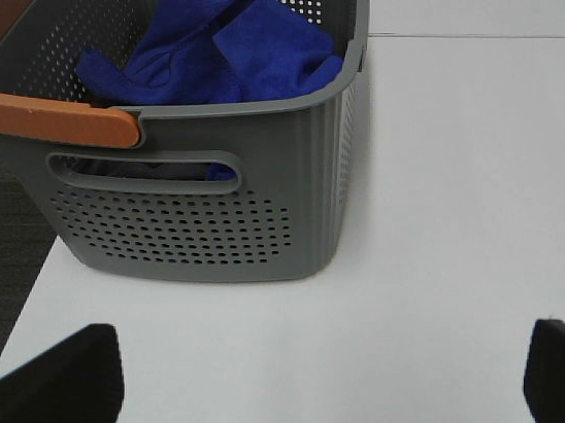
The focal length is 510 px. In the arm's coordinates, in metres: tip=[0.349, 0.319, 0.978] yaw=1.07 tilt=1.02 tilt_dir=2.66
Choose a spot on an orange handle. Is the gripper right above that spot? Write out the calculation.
Orange handle: pixel (63, 122)
Where the gripper would land: below the picture
Offset right in the picture ≈ -0.142 m
Offset up in the picture ≈ 0.168 m
Picture right, in the arm's axes = (cos(yaw), sin(yaw)) = (cos(1.07), sin(1.07)) = (0.480, 0.877)
Picture up, in the arm's axes = (-sin(yaw), cos(yaw)) = (-0.877, 0.480)
Move = offset right × picture right + offset up × picture up = -0.142 × (0.480, 0.877) + 0.168 × (-0.877, 0.480) = (-0.215, -0.044) m
Target = tip + move = (0.349, 0.319) + (-0.215, -0.044) = (0.134, 0.275) m
Length of the move = √((-0.215)² + (-0.044)²) = 0.219 m
Lined up (within 0.02 m)? 0.219 ≥ 0.02, so no
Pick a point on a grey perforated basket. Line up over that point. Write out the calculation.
Grey perforated basket: pixel (203, 220)
Where the gripper would land: below the picture
Offset right in the picture ≈ -0.085 m
Offset up in the picture ≈ 0.171 m
Picture right, in the arm's axes = (cos(yaw), sin(yaw)) = (cos(1.07), sin(1.07)) = (0.480, 0.877)
Picture up, in the arm's axes = (-sin(yaw), cos(yaw)) = (-0.877, 0.480)
Move = offset right × picture right + offset up × picture up = -0.085 × (0.480, 0.877) + 0.171 × (-0.877, 0.480) = (-0.191, 0.008) m
Target = tip + move = (0.349, 0.319) + (-0.191, 0.008) = (0.158, 0.327) m
Length of the move = √((-0.191)² + 0.008²) = 0.191 m
Lined up already (within 0.02 m)? 0.191 ≥ 0.02, so no
